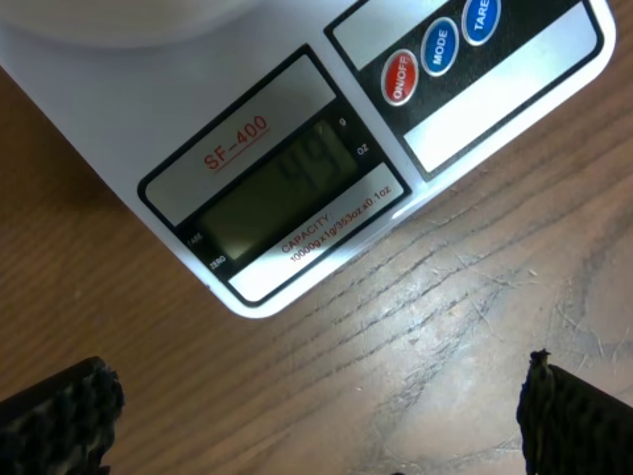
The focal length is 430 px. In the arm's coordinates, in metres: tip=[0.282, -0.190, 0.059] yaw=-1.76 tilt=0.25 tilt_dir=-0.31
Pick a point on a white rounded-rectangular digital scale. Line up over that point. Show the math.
White rounded-rectangular digital scale: at (274, 132)
Where the gripper would land: (314, 287)
Gap right in the image ≈ -0.013 m
Gap up in the image ≈ 0.057 m
Image right, in the arm's axes = (cos(yaw), sin(yaw)) = (cos(-1.76), sin(-1.76)) = (-0.188, -0.982)
Image up, in the arm's axes = (-sin(yaw), cos(yaw)) = (0.982, -0.188)
Move = gap right · image right + gap up · image up = -0.013 · (-0.188, -0.982) + 0.057 · (0.982, -0.188) = (0.058, 0.002) m
Target = tip + move = (0.282, -0.190) + (0.058, 0.002) = (0.340, -0.188) m
Length of the move = √(0.058² + 0.002²) = 0.058 m
Lined up before moving (within 0.02 m)? 0.058 ≥ 0.02, so no
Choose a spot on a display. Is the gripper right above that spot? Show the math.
Display: at (292, 185)
Where the gripper would land: (314, 287)
Gap right in the image ≈ -0.008 m
Gap up in the image ≈ 0.041 m
Image right, in the arm's axes = (cos(yaw), sin(yaw)) = (cos(-1.76), sin(-1.76)) = (-0.188, -0.982)
Image up, in the arm's axes = (-sin(yaw), cos(yaw)) = (0.982, -0.188)
Move = gap right · image right + gap up · image up = -0.008 · (-0.188, -0.982) + 0.041 · (0.982, -0.188) = (0.042, 0.000) m
Target = tip + move = (0.282, -0.190) + (0.042, 0.000) = (0.324, -0.190) m
Length of the move = √(0.042² + 0.000²) = 0.042 m
Lined up (within 0.02 m)? 0.042 ≥ 0.02, so no
